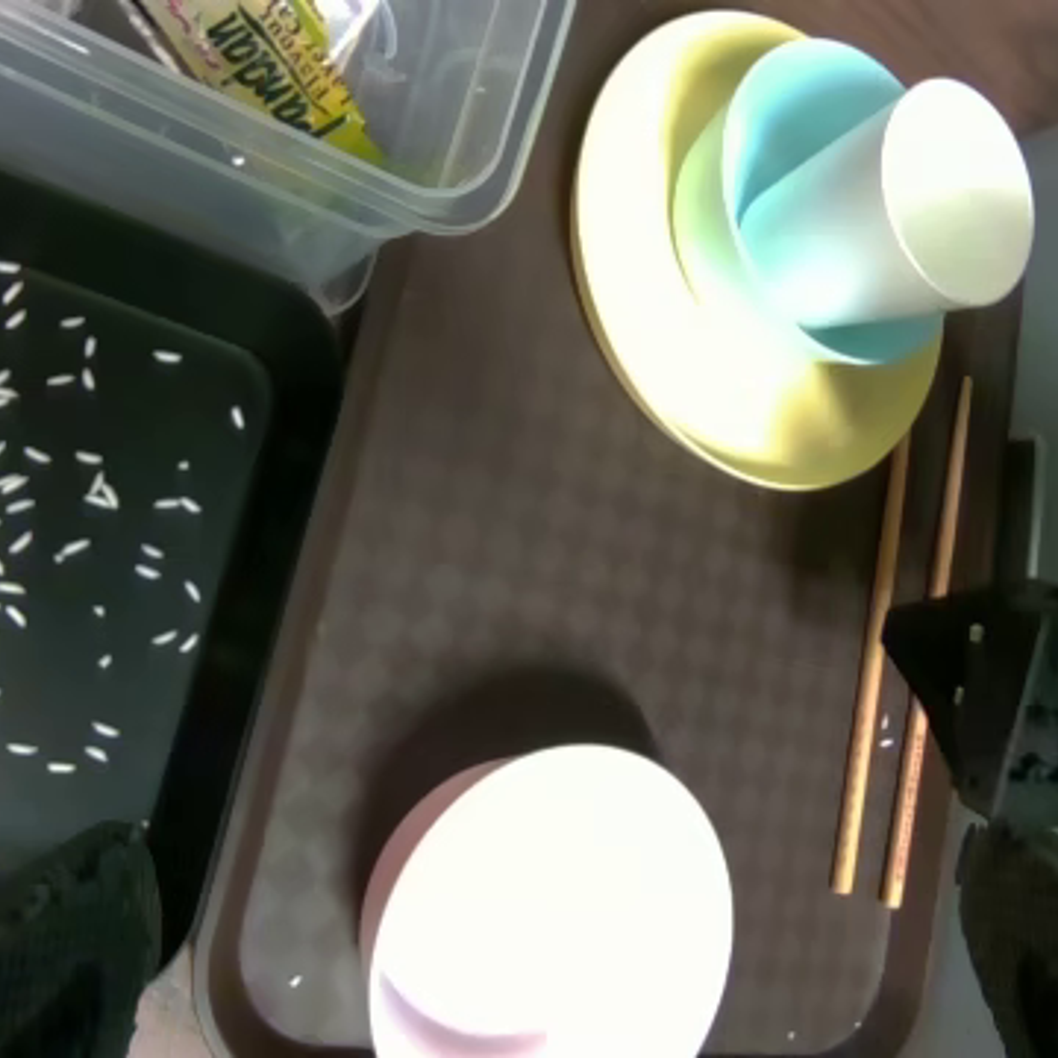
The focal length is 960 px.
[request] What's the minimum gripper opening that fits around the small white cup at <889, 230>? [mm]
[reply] around 68mm
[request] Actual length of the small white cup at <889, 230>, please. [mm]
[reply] around 95mm
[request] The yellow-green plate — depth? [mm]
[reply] around 385mm
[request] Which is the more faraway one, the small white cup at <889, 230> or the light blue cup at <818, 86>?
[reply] the light blue cup
